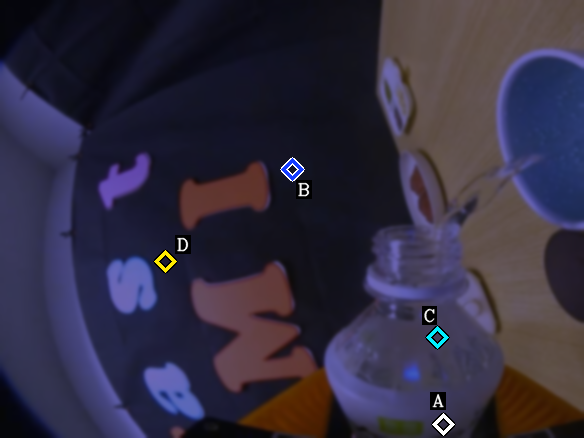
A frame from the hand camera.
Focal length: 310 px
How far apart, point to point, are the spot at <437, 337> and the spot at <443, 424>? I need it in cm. 3.6 centimetres
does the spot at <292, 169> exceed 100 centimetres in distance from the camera No
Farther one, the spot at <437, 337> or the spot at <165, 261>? The spot at <165, 261>
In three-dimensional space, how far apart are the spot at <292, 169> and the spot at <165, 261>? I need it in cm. 49.2 centimetres
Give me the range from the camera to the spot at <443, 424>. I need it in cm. 7.1 centimetres
